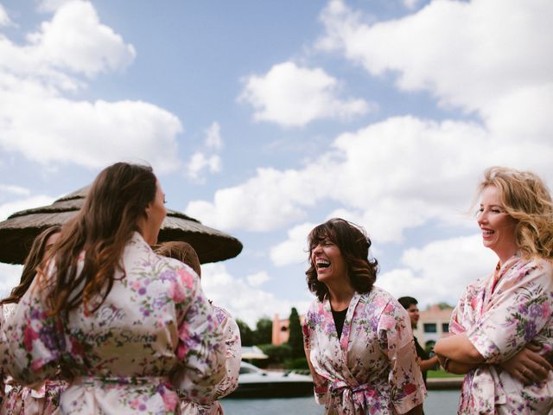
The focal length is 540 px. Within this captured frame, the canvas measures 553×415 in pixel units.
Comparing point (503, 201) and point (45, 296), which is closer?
point (45, 296)

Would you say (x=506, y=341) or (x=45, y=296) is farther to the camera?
(x=506, y=341)

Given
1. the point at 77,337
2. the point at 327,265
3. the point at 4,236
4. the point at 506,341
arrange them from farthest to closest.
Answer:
the point at 4,236
the point at 327,265
the point at 506,341
the point at 77,337

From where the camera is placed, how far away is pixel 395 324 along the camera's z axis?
3.09 m

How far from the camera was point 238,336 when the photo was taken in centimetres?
354

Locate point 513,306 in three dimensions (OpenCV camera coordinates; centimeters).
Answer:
(101, 42, 231)

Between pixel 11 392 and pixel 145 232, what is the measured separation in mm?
1654

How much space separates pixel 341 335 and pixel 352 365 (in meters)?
0.18

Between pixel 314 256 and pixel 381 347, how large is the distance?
2.35 ft

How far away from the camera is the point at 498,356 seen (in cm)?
229

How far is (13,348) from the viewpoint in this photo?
71.4 inches

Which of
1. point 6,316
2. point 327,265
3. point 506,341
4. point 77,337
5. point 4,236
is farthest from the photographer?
point 4,236

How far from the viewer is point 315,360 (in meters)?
3.33

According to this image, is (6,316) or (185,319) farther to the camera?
(6,316)

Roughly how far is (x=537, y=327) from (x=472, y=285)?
1.55 feet

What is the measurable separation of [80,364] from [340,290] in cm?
193

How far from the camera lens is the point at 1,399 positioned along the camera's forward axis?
275 cm

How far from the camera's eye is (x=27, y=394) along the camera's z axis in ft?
9.61

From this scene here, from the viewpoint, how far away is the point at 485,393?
2330 millimetres

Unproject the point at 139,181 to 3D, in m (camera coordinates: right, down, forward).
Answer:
(-0.50, -0.09, 2.00)

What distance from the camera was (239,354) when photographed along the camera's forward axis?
3.51 meters

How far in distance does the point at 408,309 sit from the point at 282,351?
174 feet

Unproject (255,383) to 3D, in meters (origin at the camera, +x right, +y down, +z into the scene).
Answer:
(-0.94, 7.82, 24.20)
